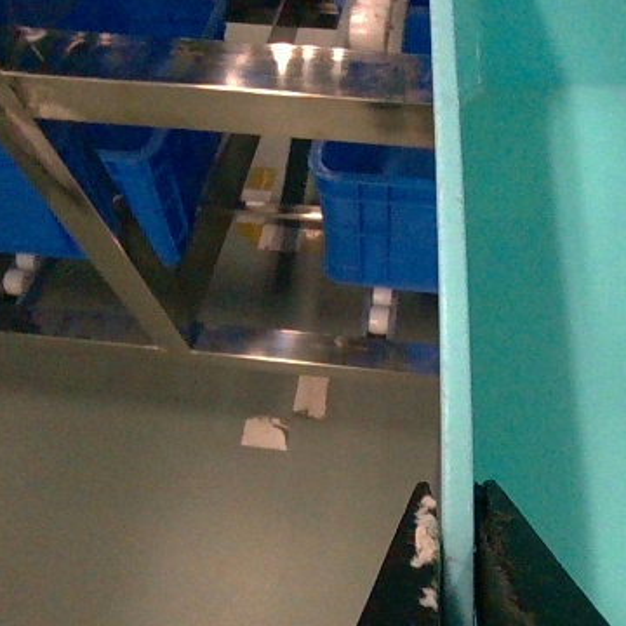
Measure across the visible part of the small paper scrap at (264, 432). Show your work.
Physical span ≈ 7.0 cm
Edge pixels: (244, 430), (286, 435)
Span in pixels = √((286 - 244)² + (435 - 430)²) = 42 px
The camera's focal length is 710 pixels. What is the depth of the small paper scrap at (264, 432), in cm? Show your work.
Distance from the camera = focal length × physical span / span in pixels = 710 × 7.0 / 42 = 118.3 cm
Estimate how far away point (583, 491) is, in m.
0.184
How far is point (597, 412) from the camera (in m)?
0.193
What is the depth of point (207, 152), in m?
0.808
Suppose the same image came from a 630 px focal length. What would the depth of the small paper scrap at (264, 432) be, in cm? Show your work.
Distance from the camera = focal length × physical span / span in pixels = 630 × 7.0 / 42 = 105.0 cm
